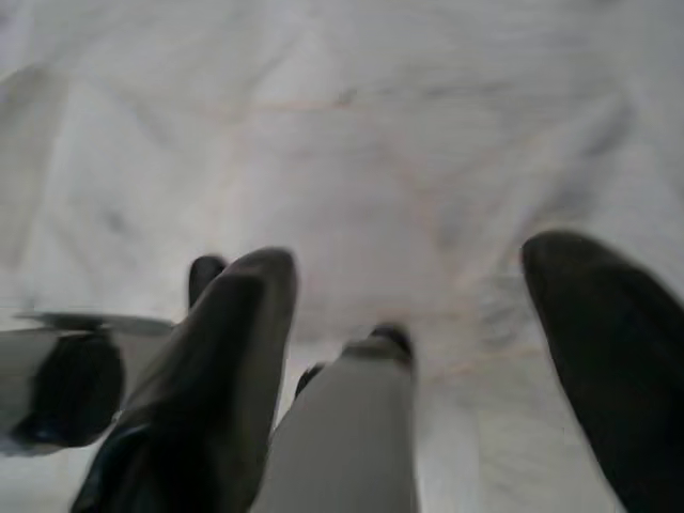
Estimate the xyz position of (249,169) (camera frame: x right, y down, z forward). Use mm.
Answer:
(-139, -123, 656)

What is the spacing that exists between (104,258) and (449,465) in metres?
0.612

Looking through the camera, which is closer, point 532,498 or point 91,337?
point 91,337

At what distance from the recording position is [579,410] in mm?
79

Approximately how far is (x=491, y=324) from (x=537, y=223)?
0.153 metres

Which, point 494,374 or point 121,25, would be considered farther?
point 121,25

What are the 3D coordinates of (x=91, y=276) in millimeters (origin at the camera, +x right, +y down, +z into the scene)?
(-399, 42, 684)

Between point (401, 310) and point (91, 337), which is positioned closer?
point (91, 337)

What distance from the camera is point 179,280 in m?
0.664

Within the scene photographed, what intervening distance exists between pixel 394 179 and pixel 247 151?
0.754 feet

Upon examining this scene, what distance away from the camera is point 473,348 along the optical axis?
60.7 centimetres

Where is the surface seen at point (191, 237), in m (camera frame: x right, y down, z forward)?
(-0.230, -0.019, 0.663)

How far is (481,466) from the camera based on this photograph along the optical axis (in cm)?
60.2

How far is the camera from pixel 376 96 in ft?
2.134

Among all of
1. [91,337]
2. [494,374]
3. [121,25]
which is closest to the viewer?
[91,337]

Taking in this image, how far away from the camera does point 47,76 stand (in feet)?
2.781

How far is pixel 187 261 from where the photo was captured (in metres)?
0.663

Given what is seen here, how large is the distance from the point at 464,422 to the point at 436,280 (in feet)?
0.668

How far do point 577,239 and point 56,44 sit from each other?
1059 mm

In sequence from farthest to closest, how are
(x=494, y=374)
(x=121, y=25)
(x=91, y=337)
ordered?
(x=121, y=25), (x=494, y=374), (x=91, y=337)

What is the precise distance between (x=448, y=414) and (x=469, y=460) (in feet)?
0.234

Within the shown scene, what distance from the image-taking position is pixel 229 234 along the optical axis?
0.656 meters

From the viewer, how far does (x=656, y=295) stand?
0.243 ft
